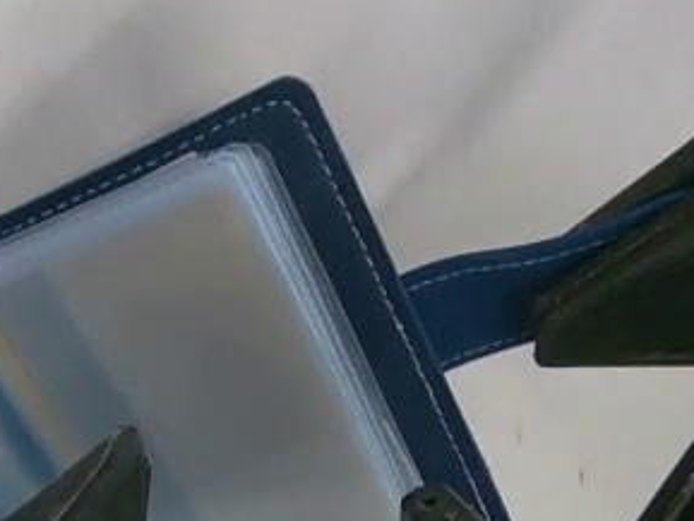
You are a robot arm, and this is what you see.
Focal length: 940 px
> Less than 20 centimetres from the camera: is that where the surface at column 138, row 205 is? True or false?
True.
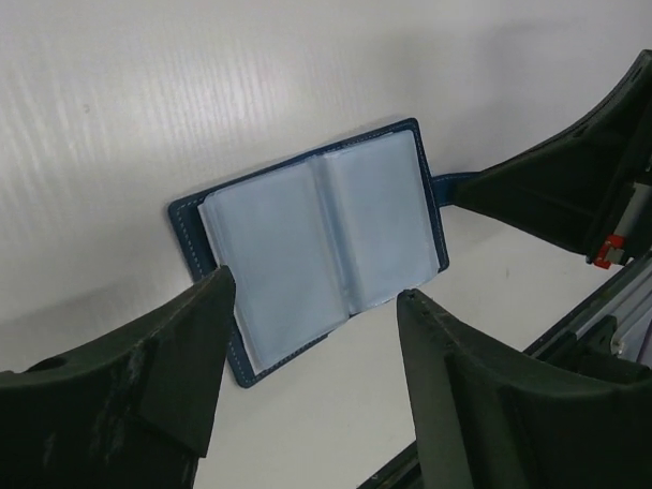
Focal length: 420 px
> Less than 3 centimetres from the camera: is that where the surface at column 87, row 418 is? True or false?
False.
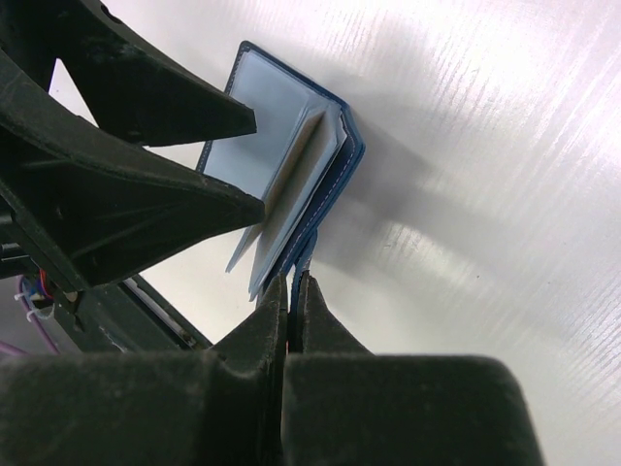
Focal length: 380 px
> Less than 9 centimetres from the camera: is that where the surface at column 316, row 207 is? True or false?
False.
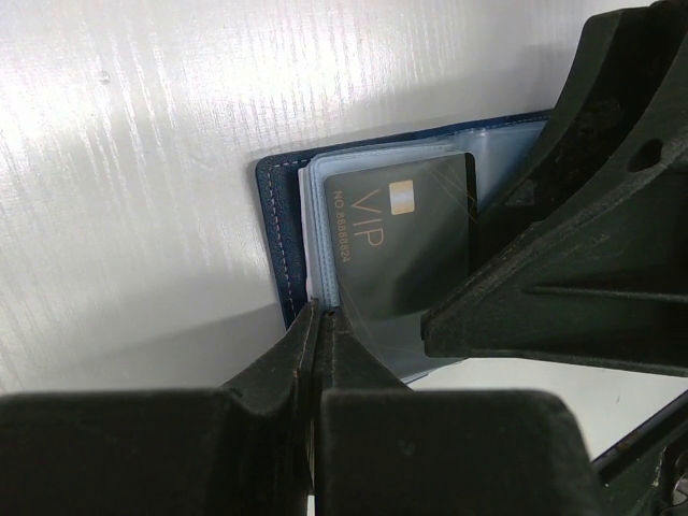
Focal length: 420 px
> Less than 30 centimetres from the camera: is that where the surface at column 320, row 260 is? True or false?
True.
